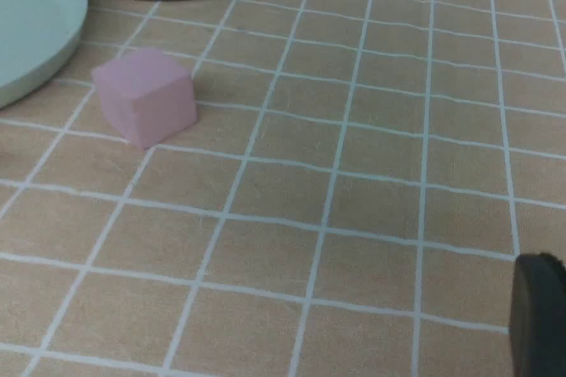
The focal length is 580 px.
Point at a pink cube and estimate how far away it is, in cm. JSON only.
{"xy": [143, 94], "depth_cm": 28.4}
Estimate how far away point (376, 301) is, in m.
0.25
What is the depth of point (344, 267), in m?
0.26
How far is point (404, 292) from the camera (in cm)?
25.8
